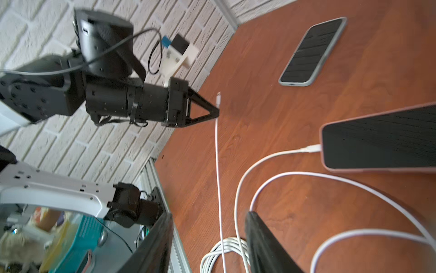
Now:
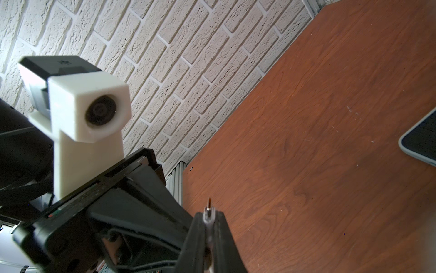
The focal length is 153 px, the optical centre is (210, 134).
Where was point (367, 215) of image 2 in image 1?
[272, 116]
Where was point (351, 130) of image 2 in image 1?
[262, 85]
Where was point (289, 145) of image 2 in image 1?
[233, 105]
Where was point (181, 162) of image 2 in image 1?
[150, 158]
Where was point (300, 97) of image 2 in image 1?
[235, 78]
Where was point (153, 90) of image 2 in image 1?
hidden
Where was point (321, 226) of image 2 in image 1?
[255, 133]
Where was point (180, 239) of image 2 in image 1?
moved
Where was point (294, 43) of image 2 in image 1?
[226, 48]
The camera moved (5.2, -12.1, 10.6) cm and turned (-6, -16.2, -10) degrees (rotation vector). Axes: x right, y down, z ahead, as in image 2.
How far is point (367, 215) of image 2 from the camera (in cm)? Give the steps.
Same point in image 1: (272, 116)
Lens distortion: small, but non-square pixels can throw off triangulation
Depth by eye: about 17.2 cm
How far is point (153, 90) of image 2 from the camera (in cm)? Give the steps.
Same point in image 1: hidden, so can't triangulate
Depth by eye: about 53.5 cm
